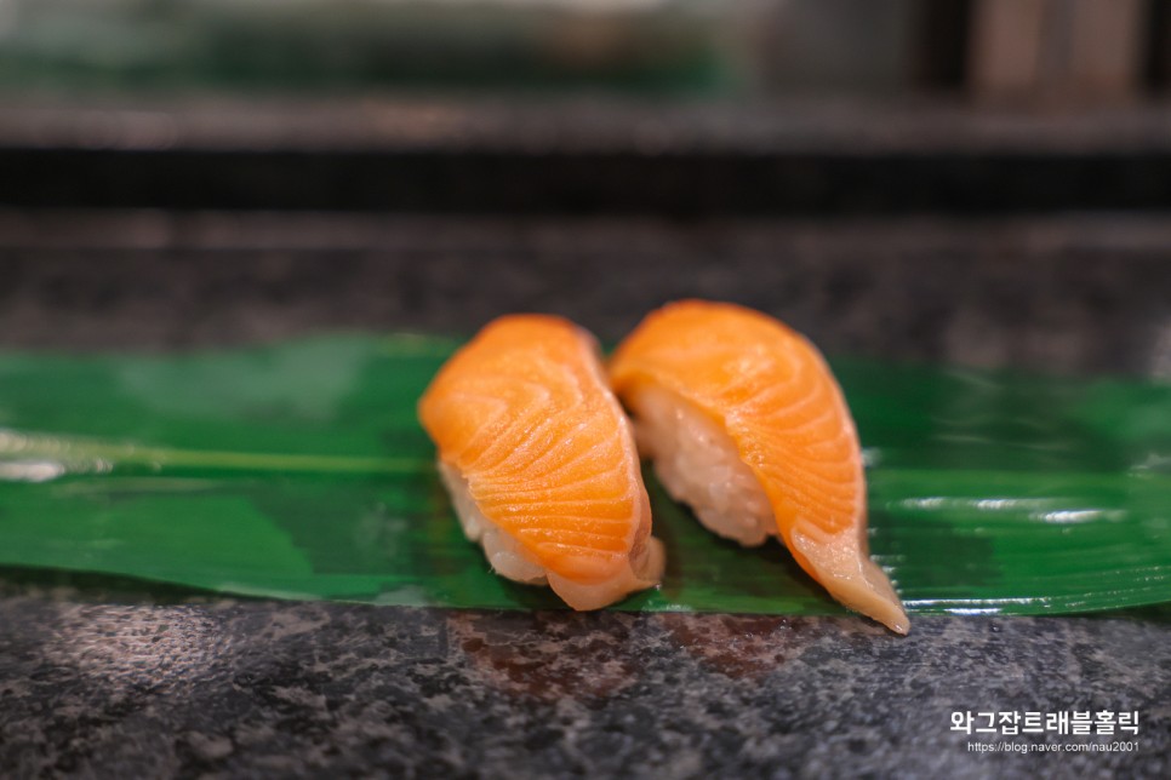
<question>Looking at the picture, what's the actual width of the salmon nigiri sushi at [755, 441]? Round it.</question>
<answer>3 centimeters</answer>
<question>I'd like the distance from the camera to the salmon nigiri sushi at [755, 441]. Round it.</question>
<answer>20 centimeters</answer>
